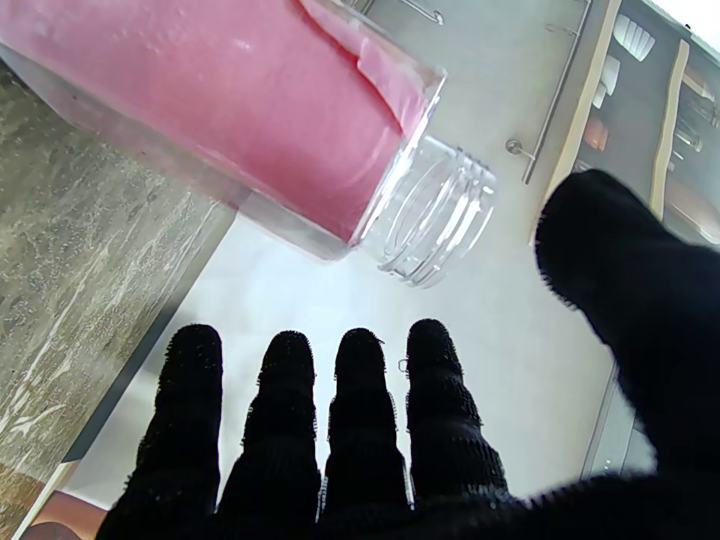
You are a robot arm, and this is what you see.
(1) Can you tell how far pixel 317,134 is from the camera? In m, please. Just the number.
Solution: 0.104
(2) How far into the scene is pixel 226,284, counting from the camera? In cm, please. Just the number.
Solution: 55.3
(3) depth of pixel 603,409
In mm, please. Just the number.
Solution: 611
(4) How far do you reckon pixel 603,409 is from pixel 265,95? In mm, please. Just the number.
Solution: 692
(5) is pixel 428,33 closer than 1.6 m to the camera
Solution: yes
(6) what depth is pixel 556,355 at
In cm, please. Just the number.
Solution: 62.3
